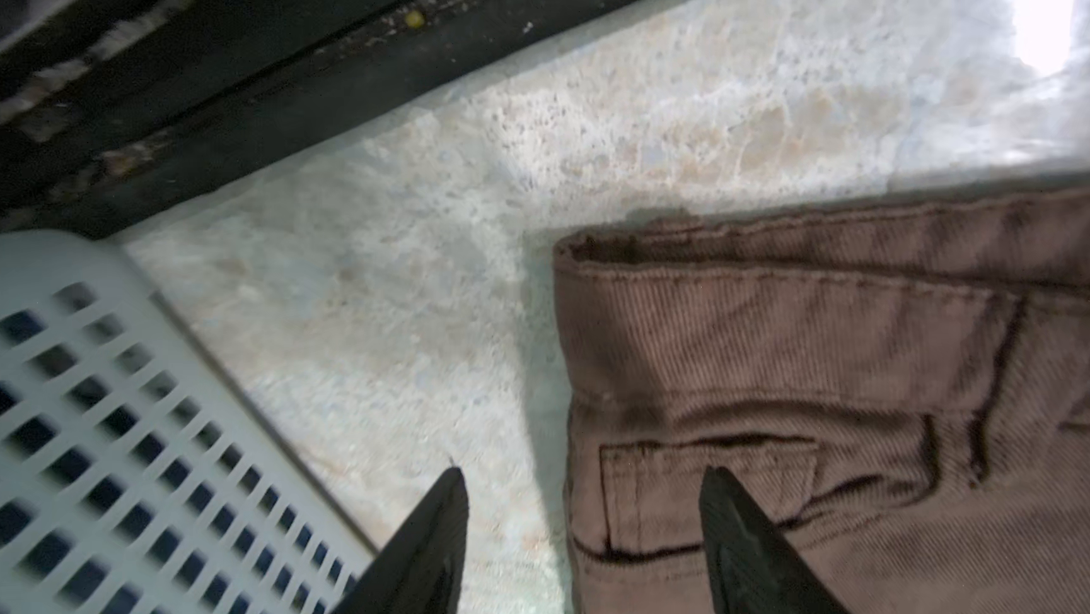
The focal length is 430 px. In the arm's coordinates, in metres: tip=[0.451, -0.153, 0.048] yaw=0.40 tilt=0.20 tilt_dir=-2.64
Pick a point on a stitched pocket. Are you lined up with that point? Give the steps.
Stitched pocket: at (652, 476)
Spot straight below the gripper: (595, 405)
Offset right in the picture: about 0.017 m
Offset up in the picture: about -0.020 m
Picture right, in the arm's axes = (cos(yaw), sin(yaw)) = (cos(0.40), sin(0.40)) = (0.921, 0.389)
Picture up, in the arm's axes = (-sin(yaw), cos(yaw)) = (-0.389, 0.921)
Move = offset right * picture right + offset up * picture up = 0.017 * (0.921, 0.389) + (-0.020) * (-0.389, 0.921) = (0.023, -0.012) m
Goal = tip + move = (0.451, -0.153) + (0.023, -0.012) = (0.474, -0.165) m
Distance to move = sqrt(0.023^2 + (-0.012)^2) = 0.026 m
Lined up (within 0.02 m)? 0.026 >= 0.02, so no
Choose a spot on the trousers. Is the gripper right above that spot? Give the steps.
Trousers: at (916, 362)
Spot straight below the gripper: (595, 405)
Offset right in the picture: about 0.074 m
Offset up in the picture: about 0.020 m
Picture right, in the arm's axes = (cos(yaw), sin(yaw)) = (cos(0.40), sin(0.40)) = (0.921, 0.389)
Picture up, in the arm's axes = (-sin(yaw), cos(yaw)) = (-0.389, 0.921)
Move = offset right * picture right + offset up * picture up = 0.074 * (0.921, 0.389) + 0.020 * (-0.389, 0.921) = (0.060, 0.047) m
Goal = tip + move = (0.451, -0.153) + (0.060, 0.047) = (0.511, -0.106) m
Distance to move = sqrt(0.060^2 + 0.047^2) = 0.076 m
Lined up (within 0.02 m)? 0.076 >= 0.02, so no
